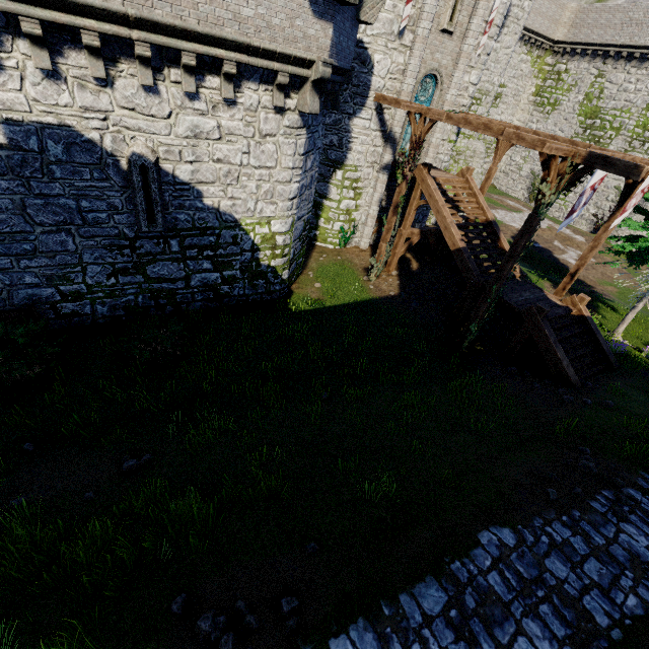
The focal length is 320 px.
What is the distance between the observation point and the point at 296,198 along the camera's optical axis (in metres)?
12.2

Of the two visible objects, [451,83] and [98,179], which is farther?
[451,83]

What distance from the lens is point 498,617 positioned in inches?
180

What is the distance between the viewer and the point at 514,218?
2920cm

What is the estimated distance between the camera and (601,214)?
101ft

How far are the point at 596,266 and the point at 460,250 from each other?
61.0 feet

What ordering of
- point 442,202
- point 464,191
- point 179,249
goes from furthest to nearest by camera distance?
point 464,191, point 442,202, point 179,249

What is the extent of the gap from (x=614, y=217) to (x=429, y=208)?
404 inches

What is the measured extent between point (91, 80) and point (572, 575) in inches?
538

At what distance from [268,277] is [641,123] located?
117 feet

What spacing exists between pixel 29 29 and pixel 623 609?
14504 millimetres

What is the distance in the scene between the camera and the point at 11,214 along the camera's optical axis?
8.46 m

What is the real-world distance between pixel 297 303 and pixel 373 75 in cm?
1079

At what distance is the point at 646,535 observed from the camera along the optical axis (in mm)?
5590

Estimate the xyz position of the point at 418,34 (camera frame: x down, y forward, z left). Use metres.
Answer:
(-12.43, 13.94, -4.03)

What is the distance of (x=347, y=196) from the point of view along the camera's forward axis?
699 inches

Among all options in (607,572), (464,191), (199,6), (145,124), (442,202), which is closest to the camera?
(607,572)

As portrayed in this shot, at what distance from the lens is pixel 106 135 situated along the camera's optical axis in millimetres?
8391

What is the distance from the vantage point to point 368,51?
46.0 feet

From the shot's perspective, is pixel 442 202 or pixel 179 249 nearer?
pixel 179 249

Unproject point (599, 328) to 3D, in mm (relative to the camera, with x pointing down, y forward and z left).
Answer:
(169, 15453, -13111)

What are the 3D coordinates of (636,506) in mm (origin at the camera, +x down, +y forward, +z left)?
(3434, 6121, -5882)
